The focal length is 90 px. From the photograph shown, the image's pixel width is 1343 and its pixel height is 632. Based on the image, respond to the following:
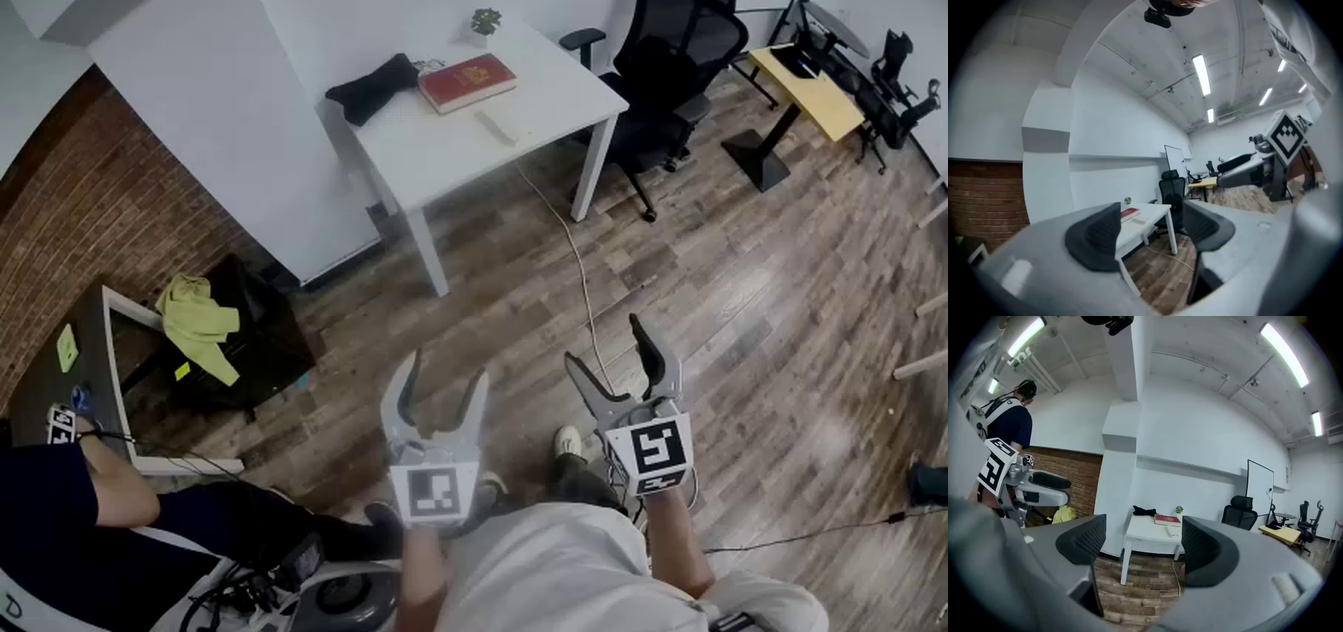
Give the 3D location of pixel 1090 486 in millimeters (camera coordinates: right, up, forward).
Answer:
(-773, -204, 1231)

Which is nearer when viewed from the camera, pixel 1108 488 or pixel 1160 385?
pixel 1108 488

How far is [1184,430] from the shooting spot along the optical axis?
43.79 inches

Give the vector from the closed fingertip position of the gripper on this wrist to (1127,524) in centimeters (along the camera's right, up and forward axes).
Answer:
(-21.0, -62.6, 101.6)

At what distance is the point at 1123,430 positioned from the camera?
0.940m

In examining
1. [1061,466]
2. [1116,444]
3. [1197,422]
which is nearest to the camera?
[1116,444]

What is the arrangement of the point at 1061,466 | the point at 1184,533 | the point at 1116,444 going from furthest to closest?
the point at 1061,466 > the point at 1116,444 > the point at 1184,533

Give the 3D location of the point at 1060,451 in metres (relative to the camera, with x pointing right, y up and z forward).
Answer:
(-1.494, 0.373, 1.297)

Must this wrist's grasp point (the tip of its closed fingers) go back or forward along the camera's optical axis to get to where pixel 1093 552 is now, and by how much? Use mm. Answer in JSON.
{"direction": "back", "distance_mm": 48}

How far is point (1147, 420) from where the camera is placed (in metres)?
1.124

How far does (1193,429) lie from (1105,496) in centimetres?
141.6

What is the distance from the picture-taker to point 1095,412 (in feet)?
3.864

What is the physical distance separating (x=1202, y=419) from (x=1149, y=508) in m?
1.479

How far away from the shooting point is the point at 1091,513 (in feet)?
3.947

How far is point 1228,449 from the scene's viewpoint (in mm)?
1093

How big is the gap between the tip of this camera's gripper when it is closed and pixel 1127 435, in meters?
0.955

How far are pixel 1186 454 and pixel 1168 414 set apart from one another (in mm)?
612

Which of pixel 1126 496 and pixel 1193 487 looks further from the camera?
pixel 1193 487

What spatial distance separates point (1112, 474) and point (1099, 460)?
385 millimetres

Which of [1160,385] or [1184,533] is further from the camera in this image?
[1160,385]

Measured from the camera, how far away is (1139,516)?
0.994 meters

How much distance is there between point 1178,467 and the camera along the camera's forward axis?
4.036 ft

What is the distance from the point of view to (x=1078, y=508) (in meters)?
1.208

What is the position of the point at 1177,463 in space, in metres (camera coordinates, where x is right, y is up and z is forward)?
(0.448, 0.120, 1.232)

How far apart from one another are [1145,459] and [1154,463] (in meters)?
0.138

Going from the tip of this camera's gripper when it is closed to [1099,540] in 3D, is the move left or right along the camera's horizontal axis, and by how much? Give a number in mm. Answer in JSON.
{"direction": "left", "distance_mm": 35}

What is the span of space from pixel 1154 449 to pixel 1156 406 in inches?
25.43
